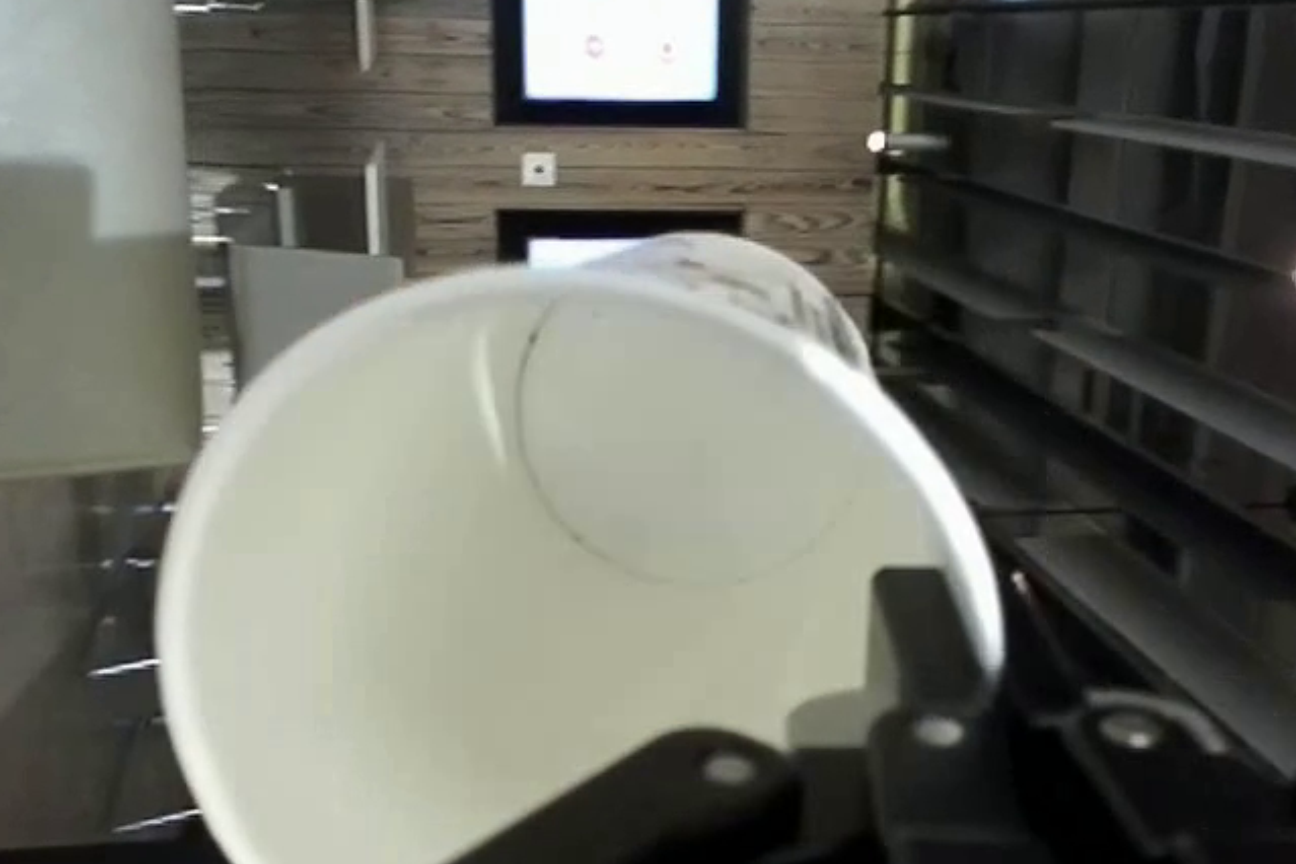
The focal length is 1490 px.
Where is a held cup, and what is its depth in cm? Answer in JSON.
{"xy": [497, 668], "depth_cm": 21.0}
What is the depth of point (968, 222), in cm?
413.3
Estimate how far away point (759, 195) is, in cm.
386.7
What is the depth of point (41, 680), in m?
3.606
